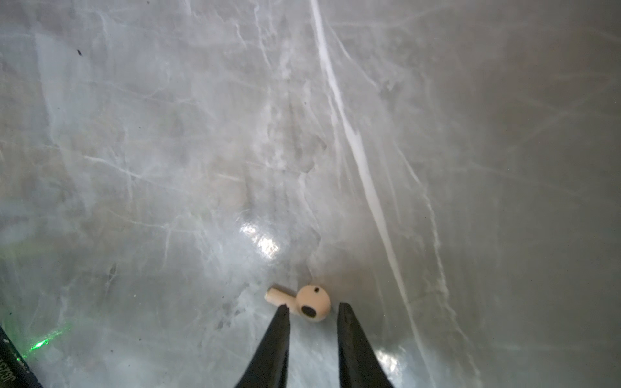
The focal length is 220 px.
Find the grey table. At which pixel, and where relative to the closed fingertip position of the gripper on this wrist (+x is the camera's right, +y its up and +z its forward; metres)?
(201, 134), offset (-0.059, 0.081, 0.023)

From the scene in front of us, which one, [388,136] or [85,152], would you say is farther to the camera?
[85,152]

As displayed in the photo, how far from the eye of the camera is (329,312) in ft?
0.339

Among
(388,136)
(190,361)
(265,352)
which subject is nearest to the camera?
(265,352)

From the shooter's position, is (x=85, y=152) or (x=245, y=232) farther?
(x=85, y=152)

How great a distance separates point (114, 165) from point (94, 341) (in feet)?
0.365

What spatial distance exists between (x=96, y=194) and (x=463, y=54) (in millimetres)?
212

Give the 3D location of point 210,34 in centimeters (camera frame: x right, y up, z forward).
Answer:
(-5.2, 7.8, 11.4)

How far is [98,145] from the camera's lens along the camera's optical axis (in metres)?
0.137

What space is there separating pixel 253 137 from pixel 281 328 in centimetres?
8.2

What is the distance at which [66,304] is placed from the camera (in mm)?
151

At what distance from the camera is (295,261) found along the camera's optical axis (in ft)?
0.355

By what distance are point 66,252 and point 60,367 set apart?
7.9 cm

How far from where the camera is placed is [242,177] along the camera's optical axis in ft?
0.372

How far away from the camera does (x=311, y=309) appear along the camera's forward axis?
101 millimetres

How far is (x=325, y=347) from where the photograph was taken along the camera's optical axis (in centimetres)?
10.6

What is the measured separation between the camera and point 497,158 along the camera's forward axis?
0.086 m

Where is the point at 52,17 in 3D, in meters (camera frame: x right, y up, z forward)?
(-0.168, 0.107, 0.142)
